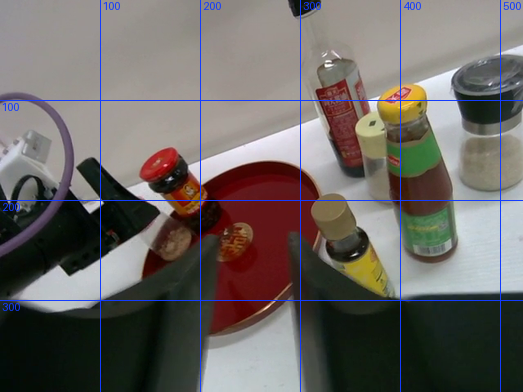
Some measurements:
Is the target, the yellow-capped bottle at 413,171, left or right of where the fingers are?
Horizontally, the yellow-capped bottle at 413,171 is offset from the gripper to the right.
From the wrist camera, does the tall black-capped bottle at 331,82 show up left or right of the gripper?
Aligning the TCP with the tall black-capped bottle at 331,82 requires a shift to the right.
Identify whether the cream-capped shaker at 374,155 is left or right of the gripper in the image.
To line up with the cream-capped shaker at 374,155, the gripper must shift right.
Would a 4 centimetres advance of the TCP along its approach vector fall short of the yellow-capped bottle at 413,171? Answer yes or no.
Yes.
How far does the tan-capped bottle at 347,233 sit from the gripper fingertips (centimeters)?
Right now, the tan-capped bottle at 347,233 is 11.8 centimetres from the gripper tips.
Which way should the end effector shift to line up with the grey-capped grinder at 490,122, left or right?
Relative to the end effector, the grey-capped grinder at 490,122 falls on the right.
